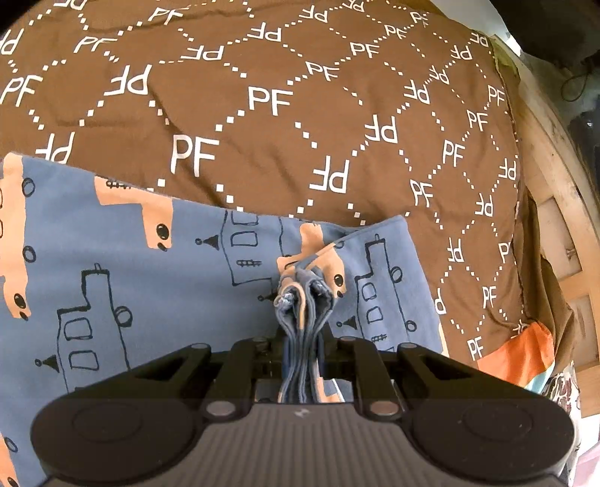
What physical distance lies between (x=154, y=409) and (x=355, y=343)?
71mm

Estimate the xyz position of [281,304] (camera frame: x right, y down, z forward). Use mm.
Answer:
(-10, 20, 123)

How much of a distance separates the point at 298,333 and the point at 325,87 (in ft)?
0.624

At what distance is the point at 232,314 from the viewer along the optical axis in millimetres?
150

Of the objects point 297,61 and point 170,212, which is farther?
point 297,61

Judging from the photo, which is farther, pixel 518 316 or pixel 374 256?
pixel 518 316

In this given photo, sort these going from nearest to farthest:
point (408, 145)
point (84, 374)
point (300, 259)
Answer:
point (84, 374) < point (300, 259) < point (408, 145)

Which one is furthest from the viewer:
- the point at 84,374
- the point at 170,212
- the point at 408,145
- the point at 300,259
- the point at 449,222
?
the point at 449,222

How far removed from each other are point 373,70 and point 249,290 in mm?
231

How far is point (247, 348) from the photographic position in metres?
0.091

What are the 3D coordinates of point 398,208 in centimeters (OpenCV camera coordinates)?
(8.1, -4.4, 22.6)

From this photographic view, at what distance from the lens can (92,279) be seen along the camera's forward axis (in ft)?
0.358

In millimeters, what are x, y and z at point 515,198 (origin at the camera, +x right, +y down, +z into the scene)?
(276, -80, 278)

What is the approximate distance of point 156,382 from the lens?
0.066 metres

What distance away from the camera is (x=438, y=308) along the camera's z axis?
23.2 centimetres

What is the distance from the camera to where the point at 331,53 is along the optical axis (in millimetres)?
214

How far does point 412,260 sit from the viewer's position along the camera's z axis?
184 mm

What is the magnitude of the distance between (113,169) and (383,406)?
0.572ft

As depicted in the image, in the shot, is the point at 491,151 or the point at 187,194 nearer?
the point at 187,194

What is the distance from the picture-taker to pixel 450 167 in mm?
251

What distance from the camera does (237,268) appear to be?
0.519 ft

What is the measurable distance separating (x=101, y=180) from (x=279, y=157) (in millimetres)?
113

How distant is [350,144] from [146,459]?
0.219m
